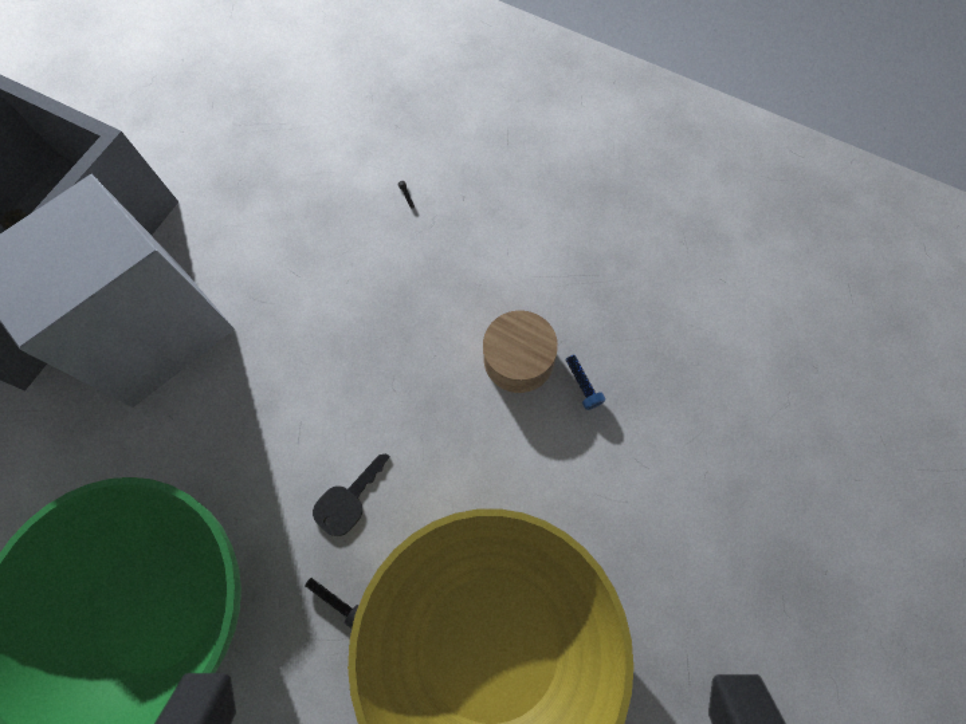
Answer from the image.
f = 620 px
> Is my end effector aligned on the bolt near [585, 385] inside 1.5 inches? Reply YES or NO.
NO
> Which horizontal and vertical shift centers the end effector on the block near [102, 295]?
6.1 inches to the left / 1.4 inches up
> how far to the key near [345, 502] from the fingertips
8.0 inches
